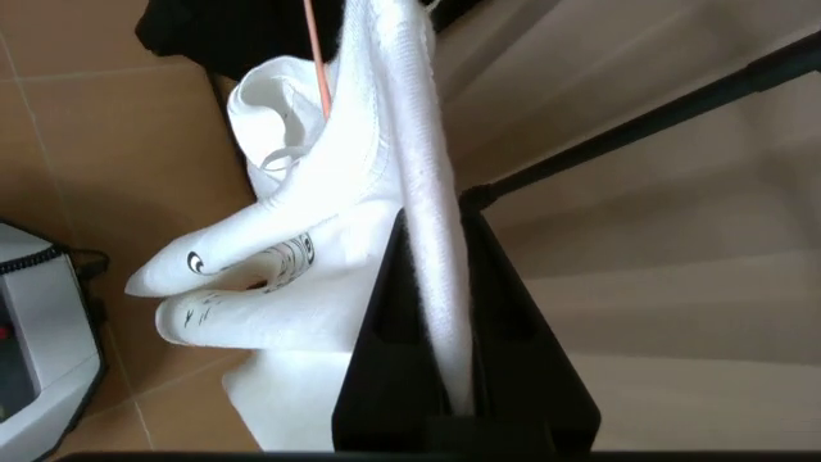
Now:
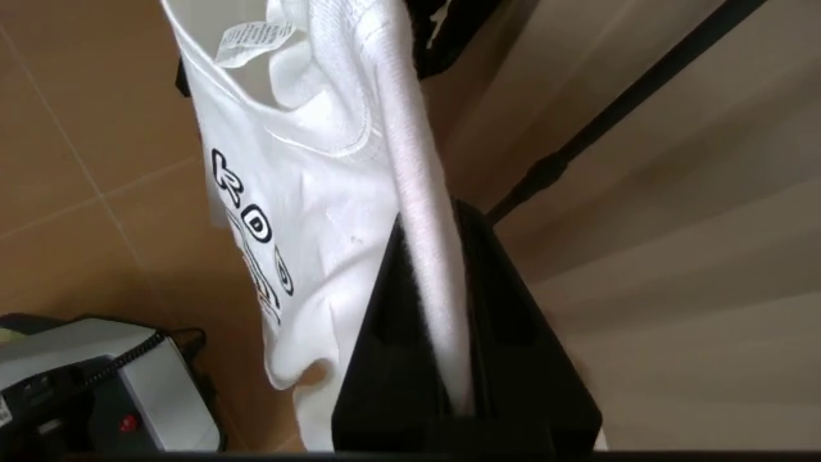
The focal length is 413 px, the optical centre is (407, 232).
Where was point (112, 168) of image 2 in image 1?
[38, 53]
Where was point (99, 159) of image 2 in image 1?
[24, 38]
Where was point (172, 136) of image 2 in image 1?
[119, 38]
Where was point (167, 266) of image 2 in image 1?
[82, 176]
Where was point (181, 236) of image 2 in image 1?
[105, 149]
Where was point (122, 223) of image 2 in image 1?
[38, 117]
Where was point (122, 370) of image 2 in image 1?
[3, 277]
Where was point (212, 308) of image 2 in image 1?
[123, 233]
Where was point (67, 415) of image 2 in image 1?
out of view
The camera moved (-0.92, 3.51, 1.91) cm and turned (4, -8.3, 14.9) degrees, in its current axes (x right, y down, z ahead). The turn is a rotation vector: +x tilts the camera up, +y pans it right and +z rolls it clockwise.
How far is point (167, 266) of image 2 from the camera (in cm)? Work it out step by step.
Same point in image 1: (82, 176)
Lens distortion: small
With the camera's turn undone = (82, 176) rotated by (-4, 8.3, -14.9) degrees = (170, 279)
Parallax in y = 279 - 266 = 13 px
Pixels from centre = 279 - 232 = 47 px
Depth = (focal length * move down - pixels from centre * move ahead) / parallax = (413 * 3.51 - 47 * 1.91) / 13 = (1449.63 - 89.77) / 13 = 1359.86 / 13 = 104.6 cm
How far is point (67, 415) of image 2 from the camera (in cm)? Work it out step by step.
Same point in image 1: out of view, so can't triangulate
Depth by eye ~ 75.9 cm
